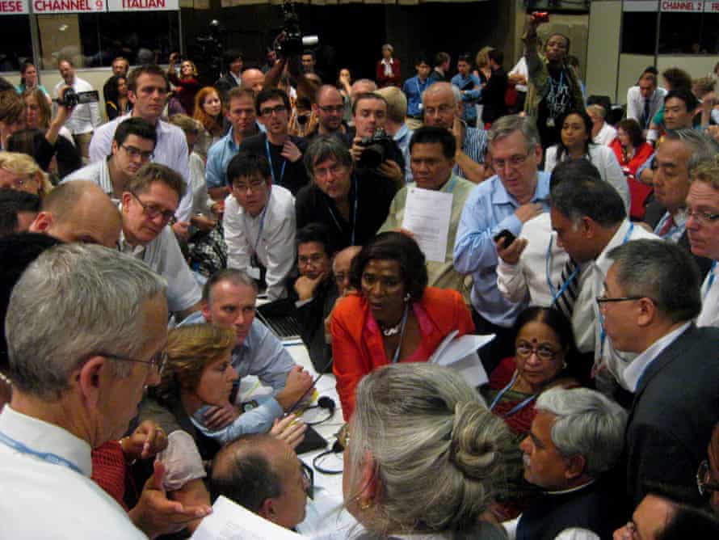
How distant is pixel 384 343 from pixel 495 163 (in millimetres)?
998

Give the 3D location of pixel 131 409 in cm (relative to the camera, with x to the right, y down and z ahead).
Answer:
(-38, 23, 125)

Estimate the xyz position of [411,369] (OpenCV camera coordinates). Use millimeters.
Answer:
(95, 181, 1374)

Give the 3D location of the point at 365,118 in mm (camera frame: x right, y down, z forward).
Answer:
(35, -877, 4359)

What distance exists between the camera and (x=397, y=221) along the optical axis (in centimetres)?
349

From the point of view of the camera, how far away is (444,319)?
2756 millimetres

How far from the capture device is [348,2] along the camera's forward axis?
1363cm

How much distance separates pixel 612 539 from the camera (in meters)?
1.87

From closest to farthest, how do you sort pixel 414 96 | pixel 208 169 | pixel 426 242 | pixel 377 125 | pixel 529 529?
1. pixel 529 529
2. pixel 426 242
3. pixel 377 125
4. pixel 208 169
5. pixel 414 96

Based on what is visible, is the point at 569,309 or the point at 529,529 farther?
the point at 569,309

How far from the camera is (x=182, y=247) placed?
169 inches

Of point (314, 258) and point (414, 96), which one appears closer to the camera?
point (314, 258)

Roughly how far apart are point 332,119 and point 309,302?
6.28ft

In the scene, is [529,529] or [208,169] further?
[208,169]

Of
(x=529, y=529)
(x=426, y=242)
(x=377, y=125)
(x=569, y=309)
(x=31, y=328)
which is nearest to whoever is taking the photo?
(x=31, y=328)

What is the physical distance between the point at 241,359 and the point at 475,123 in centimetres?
787

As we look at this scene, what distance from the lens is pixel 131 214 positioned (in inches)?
119

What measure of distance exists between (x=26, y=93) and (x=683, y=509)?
5.33 m

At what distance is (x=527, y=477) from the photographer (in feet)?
6.93

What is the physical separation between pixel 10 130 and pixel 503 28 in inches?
437

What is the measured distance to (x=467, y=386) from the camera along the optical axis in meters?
1.37

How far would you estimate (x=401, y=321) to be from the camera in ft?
9.09

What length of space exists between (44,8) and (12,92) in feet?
19.9
